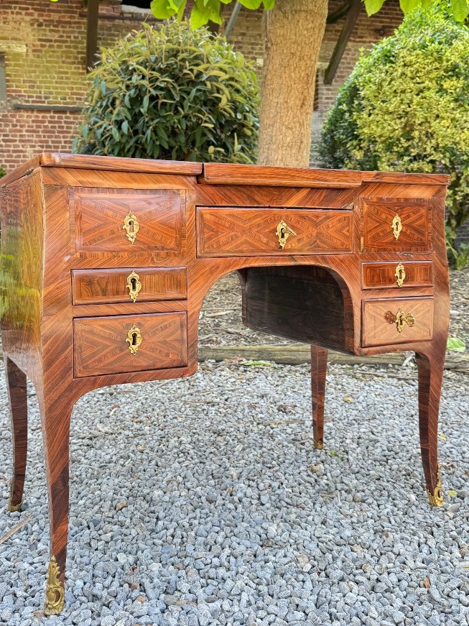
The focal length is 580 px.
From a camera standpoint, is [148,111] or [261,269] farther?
[148,111]

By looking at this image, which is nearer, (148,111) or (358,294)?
(358,294)

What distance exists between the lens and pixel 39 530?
1878 mm

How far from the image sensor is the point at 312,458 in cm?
248

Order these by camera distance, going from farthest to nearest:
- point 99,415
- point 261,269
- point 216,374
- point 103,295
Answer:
point 216,374 > point 99,415 > point 261,269 > point 103,295

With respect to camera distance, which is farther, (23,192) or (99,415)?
(99,415)

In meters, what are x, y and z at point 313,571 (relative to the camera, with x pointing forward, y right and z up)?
(1.70, 0.22, -0.73)

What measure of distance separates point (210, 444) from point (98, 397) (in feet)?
3.14

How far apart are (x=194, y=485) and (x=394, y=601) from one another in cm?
84

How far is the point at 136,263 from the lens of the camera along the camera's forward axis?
1.48 m

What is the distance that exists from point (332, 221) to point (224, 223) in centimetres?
37

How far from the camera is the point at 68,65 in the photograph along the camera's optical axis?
7973 mm

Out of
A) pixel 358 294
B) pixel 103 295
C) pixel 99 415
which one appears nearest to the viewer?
pixel 103 295

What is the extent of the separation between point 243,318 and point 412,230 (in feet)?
2.68

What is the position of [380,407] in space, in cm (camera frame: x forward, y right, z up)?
(318, 78, -50)

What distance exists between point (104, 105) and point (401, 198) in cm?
342

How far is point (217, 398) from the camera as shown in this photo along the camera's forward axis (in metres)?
3.23

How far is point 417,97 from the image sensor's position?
5.63 metres

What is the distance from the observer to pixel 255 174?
1589mm

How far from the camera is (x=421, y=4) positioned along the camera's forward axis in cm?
238

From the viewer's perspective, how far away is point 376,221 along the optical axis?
6.17 ft

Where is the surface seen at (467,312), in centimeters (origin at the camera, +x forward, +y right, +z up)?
(474, 186, 1)

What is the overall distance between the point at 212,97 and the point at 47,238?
358cm
